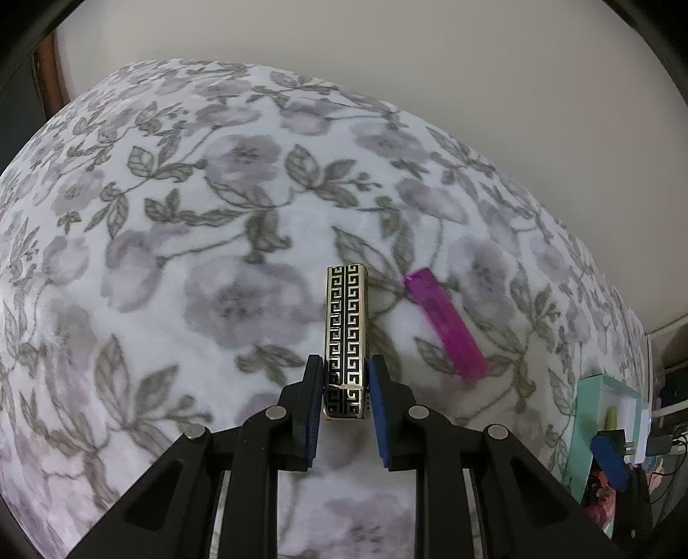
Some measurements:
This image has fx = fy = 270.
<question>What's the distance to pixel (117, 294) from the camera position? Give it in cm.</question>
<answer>11.8 centimetres</answer>
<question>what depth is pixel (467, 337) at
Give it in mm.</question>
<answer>152 millimetres</answer>
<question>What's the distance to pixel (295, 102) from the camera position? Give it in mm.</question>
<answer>219 millimetres</answer>
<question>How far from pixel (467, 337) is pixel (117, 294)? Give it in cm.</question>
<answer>22.1 centimetres</answer>
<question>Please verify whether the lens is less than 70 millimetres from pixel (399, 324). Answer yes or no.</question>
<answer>no</answer>
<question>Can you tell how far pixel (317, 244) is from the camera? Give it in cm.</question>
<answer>16.1 centimetres</answer>
